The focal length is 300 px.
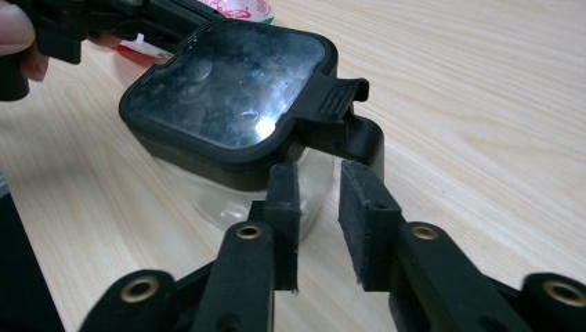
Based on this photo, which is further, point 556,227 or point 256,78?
point 556,227

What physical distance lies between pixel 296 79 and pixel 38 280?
0.194 metres

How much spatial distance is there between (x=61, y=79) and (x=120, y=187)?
6.60 inches

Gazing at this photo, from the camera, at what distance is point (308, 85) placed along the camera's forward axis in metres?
0.112

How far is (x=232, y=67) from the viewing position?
120 mm

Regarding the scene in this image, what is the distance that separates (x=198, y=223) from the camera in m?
0.182

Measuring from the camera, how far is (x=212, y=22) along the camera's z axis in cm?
13.5

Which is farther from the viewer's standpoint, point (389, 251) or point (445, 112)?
point (445, 112)

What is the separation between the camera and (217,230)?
17.7cm

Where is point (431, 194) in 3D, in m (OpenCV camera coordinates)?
(0.081, 0.017, 0.174)

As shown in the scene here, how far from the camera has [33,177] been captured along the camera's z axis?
0.219 meters

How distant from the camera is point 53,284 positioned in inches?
6.70

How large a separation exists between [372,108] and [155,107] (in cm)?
15.4

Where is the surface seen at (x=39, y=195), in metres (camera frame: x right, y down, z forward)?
(-0.177, 0.021, 0.209)

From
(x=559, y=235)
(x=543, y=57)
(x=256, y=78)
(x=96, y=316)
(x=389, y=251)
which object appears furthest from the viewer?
(x=543, y=57)

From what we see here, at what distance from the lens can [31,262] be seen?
18.6cm

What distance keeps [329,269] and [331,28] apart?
0.736 ft

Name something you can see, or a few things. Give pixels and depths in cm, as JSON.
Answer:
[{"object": "black square lid", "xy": [223, 83], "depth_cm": 11.7}]
